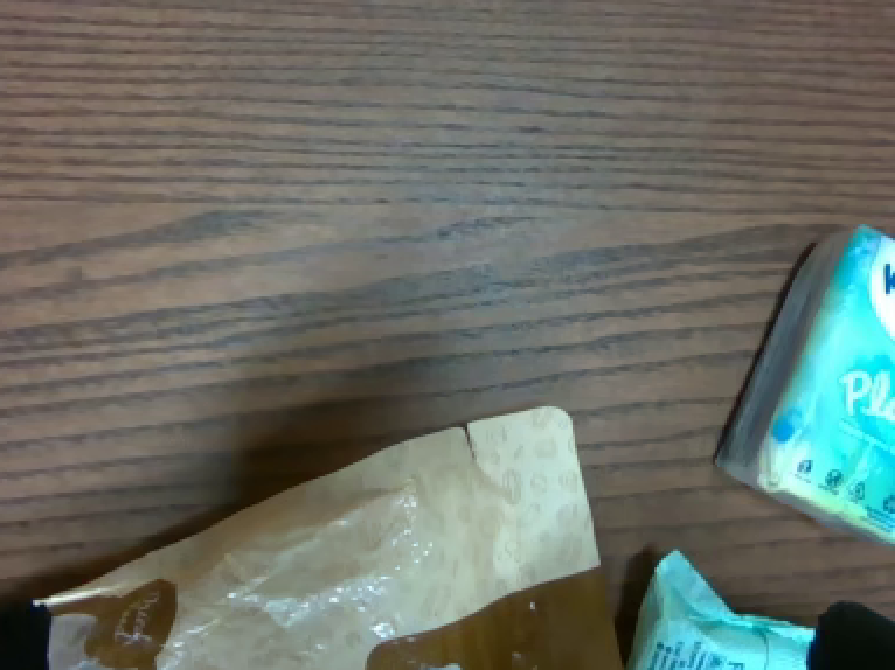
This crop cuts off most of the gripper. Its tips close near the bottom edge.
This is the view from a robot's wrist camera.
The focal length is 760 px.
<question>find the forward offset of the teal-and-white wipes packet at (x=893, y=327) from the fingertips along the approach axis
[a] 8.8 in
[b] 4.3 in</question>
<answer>b</answer>
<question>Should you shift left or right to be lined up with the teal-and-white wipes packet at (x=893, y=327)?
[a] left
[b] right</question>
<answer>b</answer>
